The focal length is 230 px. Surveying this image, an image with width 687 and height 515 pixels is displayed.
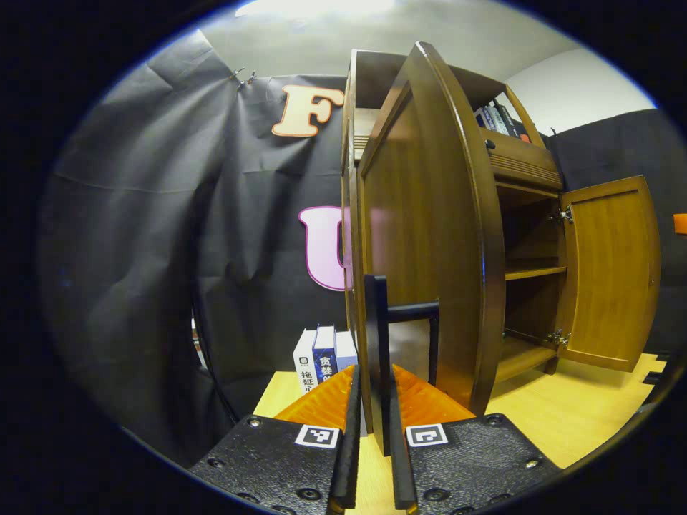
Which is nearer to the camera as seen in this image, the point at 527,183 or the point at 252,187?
the point at 527,183

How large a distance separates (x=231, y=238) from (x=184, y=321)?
286 millimetres

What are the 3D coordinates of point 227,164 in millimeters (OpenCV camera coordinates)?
(-367, -320, 587)

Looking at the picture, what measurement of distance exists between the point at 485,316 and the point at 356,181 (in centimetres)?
30.8

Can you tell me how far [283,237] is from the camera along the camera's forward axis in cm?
68.4

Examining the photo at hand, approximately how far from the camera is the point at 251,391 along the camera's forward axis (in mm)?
554

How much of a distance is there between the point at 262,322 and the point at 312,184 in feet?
1.69

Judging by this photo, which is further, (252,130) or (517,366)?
(252,130)

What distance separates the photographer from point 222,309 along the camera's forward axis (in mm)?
543

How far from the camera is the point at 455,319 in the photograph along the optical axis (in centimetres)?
11.2

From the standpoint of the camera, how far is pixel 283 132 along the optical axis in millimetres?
674

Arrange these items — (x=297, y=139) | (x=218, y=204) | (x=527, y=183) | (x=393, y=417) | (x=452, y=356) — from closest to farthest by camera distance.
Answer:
(x=393, y=417) → (x=452, y=356) → (x=527, y=183) → (x=218, y=204) → (x=297, y=139)

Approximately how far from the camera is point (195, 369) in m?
0.44

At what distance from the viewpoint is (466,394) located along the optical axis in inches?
3.71

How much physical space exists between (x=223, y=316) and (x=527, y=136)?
3.584 feet

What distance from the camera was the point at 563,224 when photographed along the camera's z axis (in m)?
0.36

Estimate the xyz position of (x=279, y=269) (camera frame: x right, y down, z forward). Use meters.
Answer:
(-0.196, 0.040, 0.676)

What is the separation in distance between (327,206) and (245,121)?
496 mm

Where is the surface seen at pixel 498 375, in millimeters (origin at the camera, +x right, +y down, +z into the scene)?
(357, 323, 380)

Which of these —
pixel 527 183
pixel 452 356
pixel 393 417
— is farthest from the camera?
pixel 527 183

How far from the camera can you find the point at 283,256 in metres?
0.68

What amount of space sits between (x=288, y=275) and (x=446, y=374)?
612 mm

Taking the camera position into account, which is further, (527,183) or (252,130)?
(252,130)
